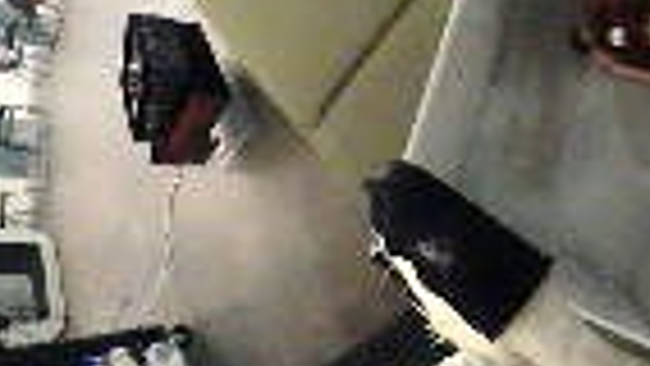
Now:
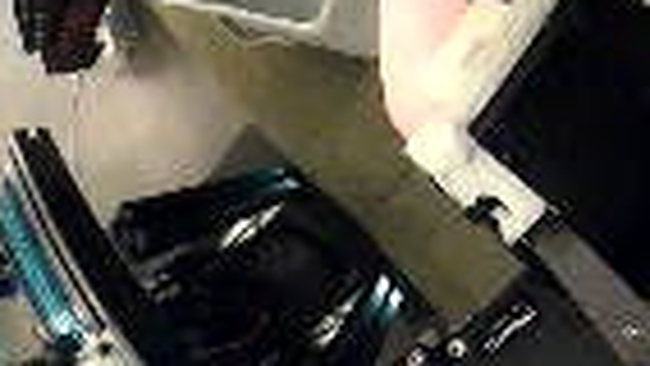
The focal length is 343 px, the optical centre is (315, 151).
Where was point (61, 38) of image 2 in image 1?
[174, 134]
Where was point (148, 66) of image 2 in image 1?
[262, 163]
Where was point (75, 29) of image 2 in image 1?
[190, 126]
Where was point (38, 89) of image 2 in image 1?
[135, 160]
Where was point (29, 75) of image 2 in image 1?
[126, 144]
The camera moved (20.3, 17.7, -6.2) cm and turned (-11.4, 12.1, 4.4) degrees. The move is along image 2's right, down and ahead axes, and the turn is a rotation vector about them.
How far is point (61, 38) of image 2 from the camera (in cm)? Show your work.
Same point in image 1: (174, 134)
Lens distortion: too large to triangulate
Depth by eye ≈ 100.8 cm
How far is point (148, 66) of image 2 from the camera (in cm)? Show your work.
Same point in image 1: (262, 163)
Lens distortion: too large to triangulate
Depth by eye ≈ 126.7 cm
